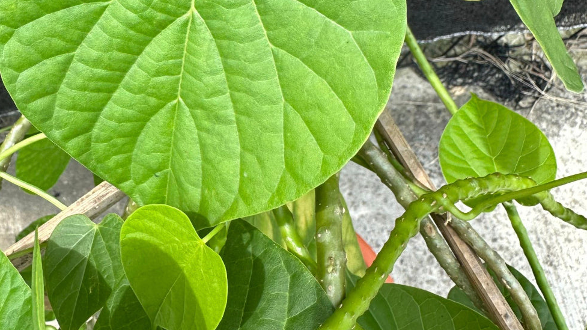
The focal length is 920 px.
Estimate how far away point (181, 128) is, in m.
0.322
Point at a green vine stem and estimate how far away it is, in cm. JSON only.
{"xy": [542, 278], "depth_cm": 41.3}
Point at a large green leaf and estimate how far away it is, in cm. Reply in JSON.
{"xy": [197, 21], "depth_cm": 31.9}
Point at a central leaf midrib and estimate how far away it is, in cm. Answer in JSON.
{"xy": [184, 50], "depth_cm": 31.9}
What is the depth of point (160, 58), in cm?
31.9
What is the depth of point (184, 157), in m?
0.322
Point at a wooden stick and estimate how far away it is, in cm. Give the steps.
Location: (77, 208)
Endpoints: (9, 259), (116, 188)
Size in pixels = sqrt((116 - 9)^2 + (259 - 188)^2) = 128 px
Real size: about 5.3 cm
Depth = focal length * real size / size in pixels = 920 * 5.3 / 128 = 38.1 cm
